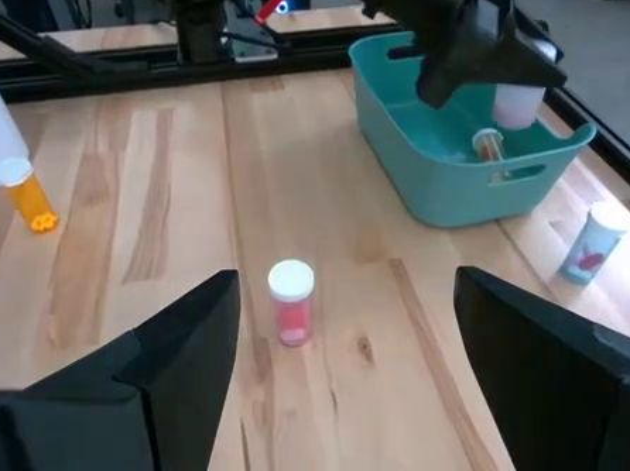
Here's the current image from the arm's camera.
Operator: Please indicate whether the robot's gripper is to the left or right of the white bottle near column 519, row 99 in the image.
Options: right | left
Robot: left
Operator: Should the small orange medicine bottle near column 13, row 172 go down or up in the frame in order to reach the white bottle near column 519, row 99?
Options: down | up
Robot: up
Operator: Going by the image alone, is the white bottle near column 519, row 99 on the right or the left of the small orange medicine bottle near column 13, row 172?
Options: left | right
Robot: right
